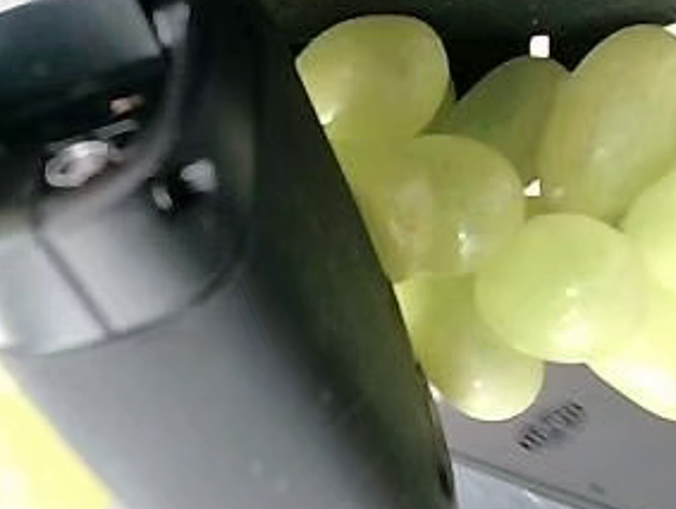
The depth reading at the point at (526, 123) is 115 mm.
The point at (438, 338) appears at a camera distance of 113 mm.
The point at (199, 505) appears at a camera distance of 73 mm.
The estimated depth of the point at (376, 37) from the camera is 100 mm.
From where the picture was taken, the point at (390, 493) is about 87 mm away.
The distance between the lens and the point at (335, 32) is 100 mm.
